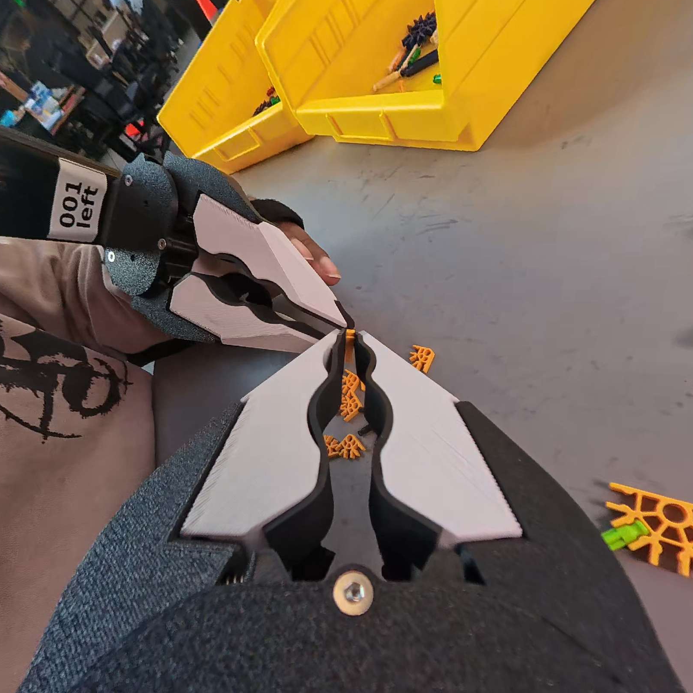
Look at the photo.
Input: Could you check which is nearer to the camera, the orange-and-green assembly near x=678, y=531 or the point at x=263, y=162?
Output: The orange-and-green assembly near x=678, y=531
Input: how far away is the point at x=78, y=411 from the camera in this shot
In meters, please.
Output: 0.296 m
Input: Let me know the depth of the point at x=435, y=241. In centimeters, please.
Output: 24.5 cm
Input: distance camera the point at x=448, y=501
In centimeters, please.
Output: 6.7 cm
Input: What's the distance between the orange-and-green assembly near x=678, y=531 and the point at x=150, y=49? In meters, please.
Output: 6.166 m
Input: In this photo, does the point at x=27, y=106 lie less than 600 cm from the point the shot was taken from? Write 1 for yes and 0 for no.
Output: 1
